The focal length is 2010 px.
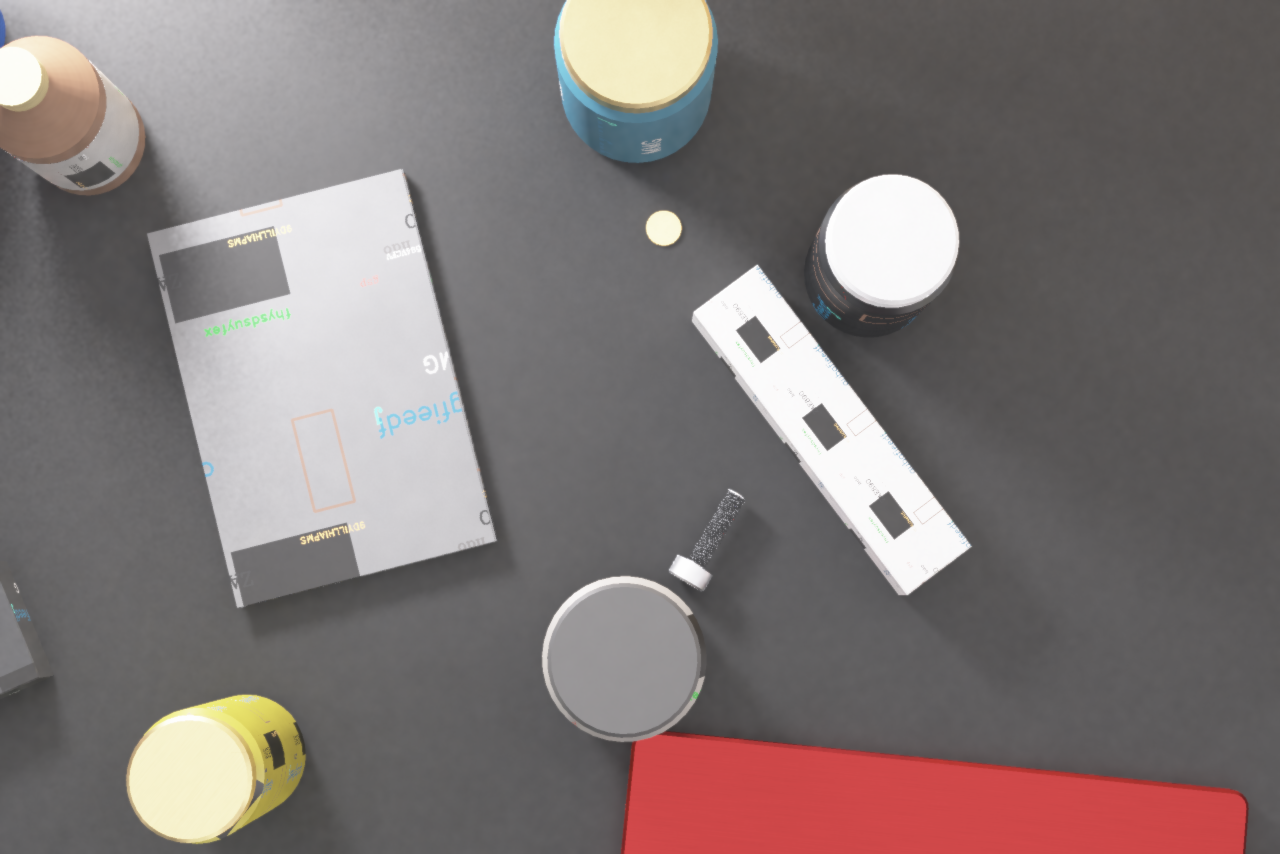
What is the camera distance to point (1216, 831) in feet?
3.65

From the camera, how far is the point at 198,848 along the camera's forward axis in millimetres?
1122

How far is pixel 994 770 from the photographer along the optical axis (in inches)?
43.85

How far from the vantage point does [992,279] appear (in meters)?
1.15

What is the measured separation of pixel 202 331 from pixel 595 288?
0.22 meters

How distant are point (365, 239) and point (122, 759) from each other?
323 mm

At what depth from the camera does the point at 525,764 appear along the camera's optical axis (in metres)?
1.13

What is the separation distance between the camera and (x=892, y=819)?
1112 millimetres

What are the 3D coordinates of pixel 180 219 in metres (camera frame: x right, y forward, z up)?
(-0.263, 1.150, 0.119)

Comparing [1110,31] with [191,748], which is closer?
[191,748]

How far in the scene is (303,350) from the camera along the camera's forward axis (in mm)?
1132

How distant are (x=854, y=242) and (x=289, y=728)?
0.40 m

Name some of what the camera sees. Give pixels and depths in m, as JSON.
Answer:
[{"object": "coin", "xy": [663, 228], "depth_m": 1.148}]

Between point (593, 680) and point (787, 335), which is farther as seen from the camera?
point (787, 335)

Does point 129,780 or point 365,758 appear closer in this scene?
point 129,780

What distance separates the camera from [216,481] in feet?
3.69

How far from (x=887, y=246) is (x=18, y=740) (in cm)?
55.5

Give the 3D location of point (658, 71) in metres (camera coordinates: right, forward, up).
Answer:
(0.010, 1.032, 0.183)
